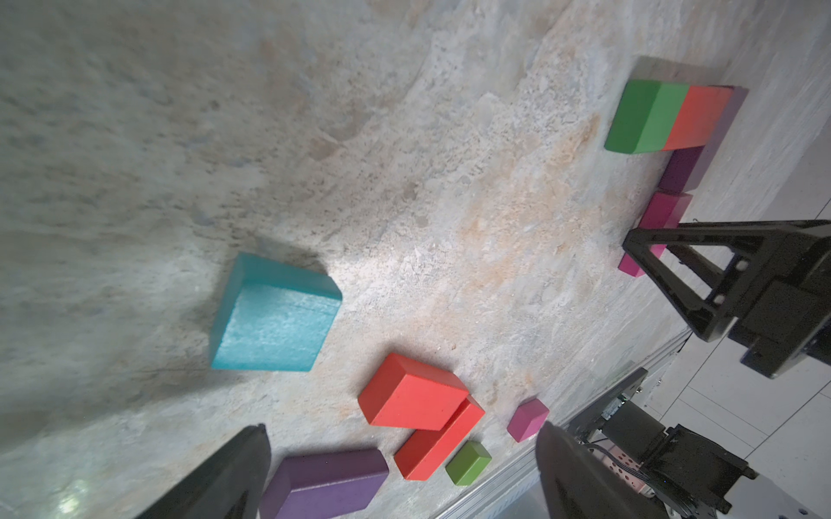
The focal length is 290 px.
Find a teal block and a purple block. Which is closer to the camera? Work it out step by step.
Teal block: at (281, 301), depth ~ 8.1 cm
Purple block: at (321, 485), depth ~ 13.4 cm
Depths: 8.1 < 13.4
Closer: teal block
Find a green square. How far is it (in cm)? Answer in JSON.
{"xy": [650, 100], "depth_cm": 13.3}
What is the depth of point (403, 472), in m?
0.178
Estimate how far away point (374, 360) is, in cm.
13.6
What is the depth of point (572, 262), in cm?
19.5
